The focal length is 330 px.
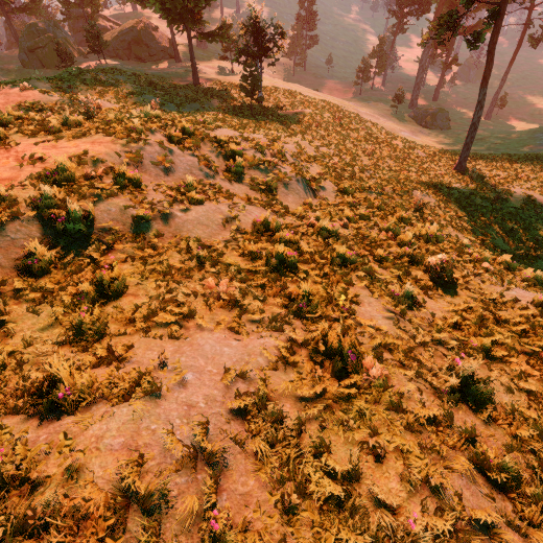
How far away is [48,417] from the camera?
3149 millimetres

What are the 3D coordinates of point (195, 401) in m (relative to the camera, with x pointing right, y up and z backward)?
(-0.76, -1.30, -3.33)

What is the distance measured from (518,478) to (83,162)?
951 cm

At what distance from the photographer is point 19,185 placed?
6.80 meters

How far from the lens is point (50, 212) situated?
5.99 meters

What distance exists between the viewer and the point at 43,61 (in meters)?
39.2

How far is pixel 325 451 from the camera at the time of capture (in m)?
3.26

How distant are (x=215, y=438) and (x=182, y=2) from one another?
33.1m

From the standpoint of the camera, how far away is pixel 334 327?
17.2 feet

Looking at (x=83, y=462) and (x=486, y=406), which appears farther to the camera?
(x=486, y=406)

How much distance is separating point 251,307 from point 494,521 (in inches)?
153

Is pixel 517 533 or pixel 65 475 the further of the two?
pixel 517 533

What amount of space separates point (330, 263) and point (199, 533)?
5.66 m

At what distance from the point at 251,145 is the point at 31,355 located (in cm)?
1043

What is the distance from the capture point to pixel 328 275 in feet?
22.2

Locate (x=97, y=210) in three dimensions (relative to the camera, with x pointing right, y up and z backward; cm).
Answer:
(-345, 121, -659)

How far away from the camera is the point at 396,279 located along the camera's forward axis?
748 cm

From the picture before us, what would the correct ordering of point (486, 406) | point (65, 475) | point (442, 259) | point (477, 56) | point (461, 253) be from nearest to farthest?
point (65, 475) → point (486, 406) → point (442, 259) → point (461, 253) → point (477, 56)

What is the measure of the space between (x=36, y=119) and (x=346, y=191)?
11206 millimetres

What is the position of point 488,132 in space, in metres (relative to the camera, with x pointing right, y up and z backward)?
(27.44, 17.66, -42.87)

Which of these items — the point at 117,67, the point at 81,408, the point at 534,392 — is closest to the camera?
the point at 81,408

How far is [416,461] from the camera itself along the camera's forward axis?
329cm

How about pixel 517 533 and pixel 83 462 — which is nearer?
pixel 83 462
